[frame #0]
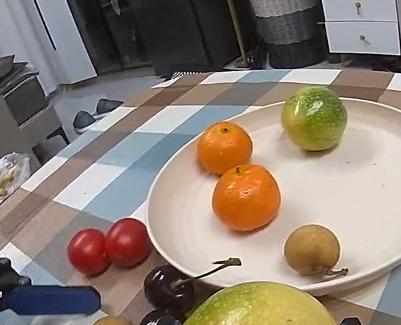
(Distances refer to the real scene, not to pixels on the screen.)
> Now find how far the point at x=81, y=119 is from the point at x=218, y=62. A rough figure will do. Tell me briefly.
Close to 1.0 m.
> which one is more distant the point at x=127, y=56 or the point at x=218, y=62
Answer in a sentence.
The point at x=127, y=56 sits farther back.
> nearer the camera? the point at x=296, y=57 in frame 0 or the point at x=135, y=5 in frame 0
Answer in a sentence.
The point at x=296, y=57 in frame 0 is closer to the camera.
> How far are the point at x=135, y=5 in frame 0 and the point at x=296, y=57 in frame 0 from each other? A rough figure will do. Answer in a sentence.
It's about 1.3 m.
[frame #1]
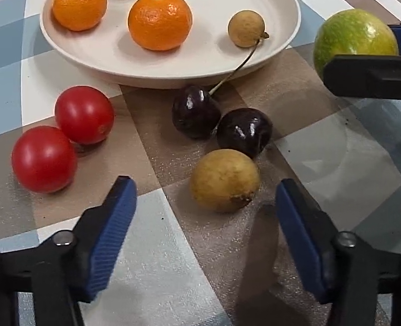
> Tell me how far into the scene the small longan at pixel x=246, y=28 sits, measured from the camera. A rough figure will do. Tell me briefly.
0.2 m from the camera.
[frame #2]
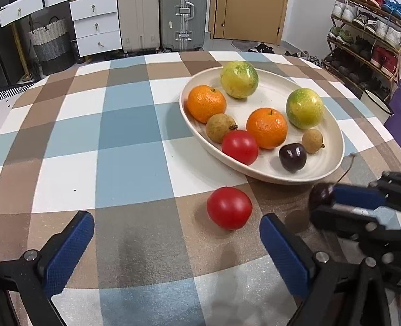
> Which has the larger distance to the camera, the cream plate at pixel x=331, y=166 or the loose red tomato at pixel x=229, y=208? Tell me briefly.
The cream plate.
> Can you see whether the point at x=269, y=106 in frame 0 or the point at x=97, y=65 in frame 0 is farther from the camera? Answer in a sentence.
The point at x=97, y=65 in frame 0 is the farther one.
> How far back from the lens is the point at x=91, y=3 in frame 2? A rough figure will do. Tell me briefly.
1.1 m from the camera.
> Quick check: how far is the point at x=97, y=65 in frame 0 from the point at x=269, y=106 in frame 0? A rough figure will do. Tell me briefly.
About 3.4 m, straight-line.
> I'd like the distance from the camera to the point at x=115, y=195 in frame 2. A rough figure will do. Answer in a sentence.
It's roughly 0.2 m from the lens.
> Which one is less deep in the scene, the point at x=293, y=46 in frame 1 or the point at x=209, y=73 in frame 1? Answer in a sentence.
That's the point at x=209, y=73 in frame 1.
